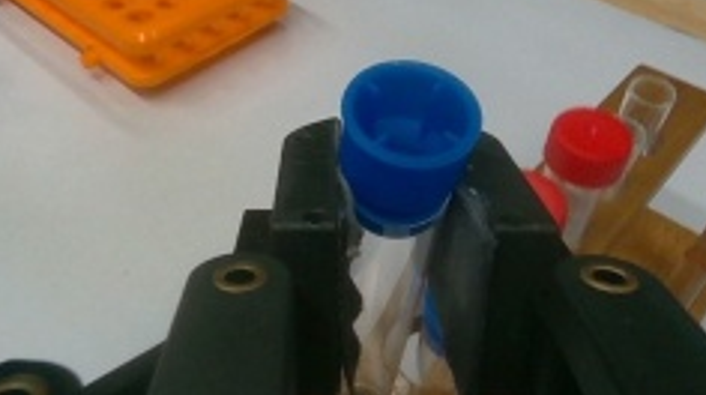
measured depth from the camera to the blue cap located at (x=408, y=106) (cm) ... 9
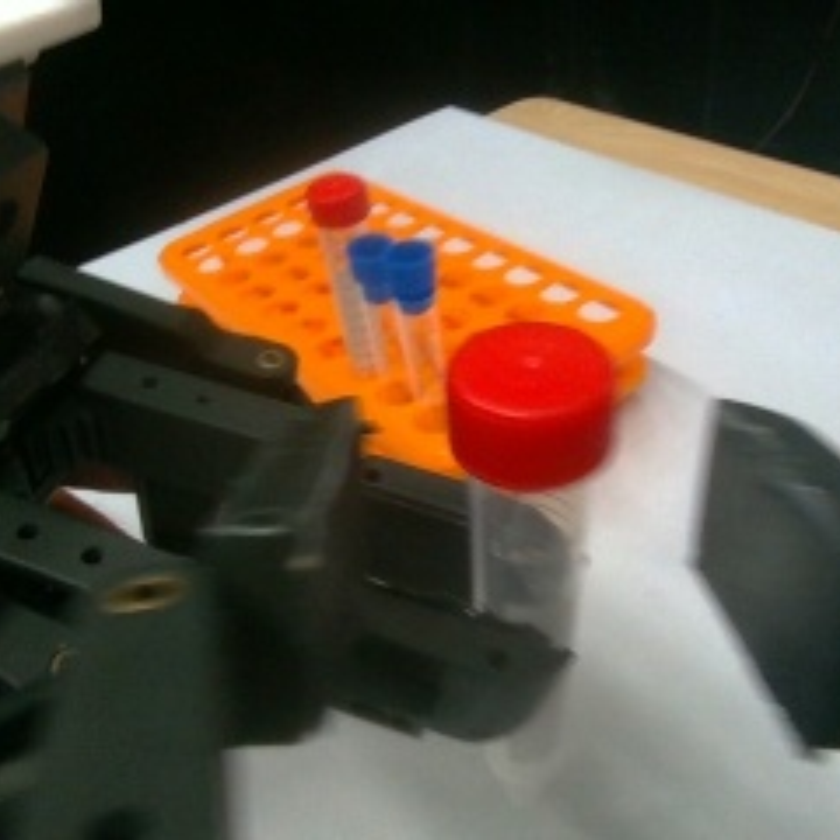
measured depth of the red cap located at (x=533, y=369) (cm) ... 7
